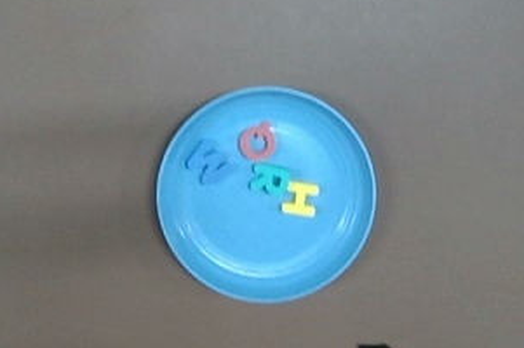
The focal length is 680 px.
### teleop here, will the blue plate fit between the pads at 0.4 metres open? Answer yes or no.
Yes.

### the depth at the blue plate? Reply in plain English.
The blue plate sits about 0.62 metres away.

